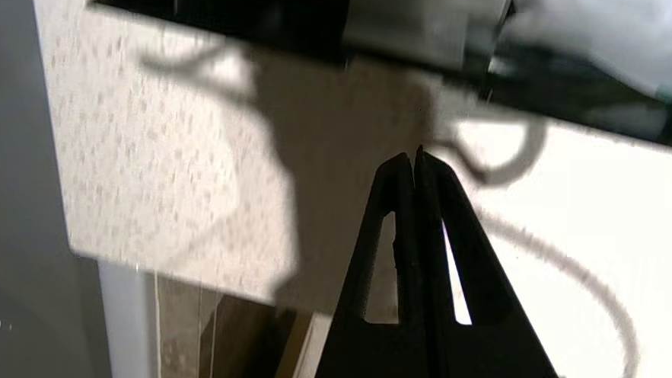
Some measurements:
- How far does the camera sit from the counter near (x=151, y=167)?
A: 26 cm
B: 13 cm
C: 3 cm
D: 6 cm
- A: 26 cm
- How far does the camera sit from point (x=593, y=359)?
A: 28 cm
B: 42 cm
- A: 28 cm
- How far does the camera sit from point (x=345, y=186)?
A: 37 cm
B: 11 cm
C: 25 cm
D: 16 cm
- C: 25 cm
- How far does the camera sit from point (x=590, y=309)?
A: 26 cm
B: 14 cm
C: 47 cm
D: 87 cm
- A: 26 cm
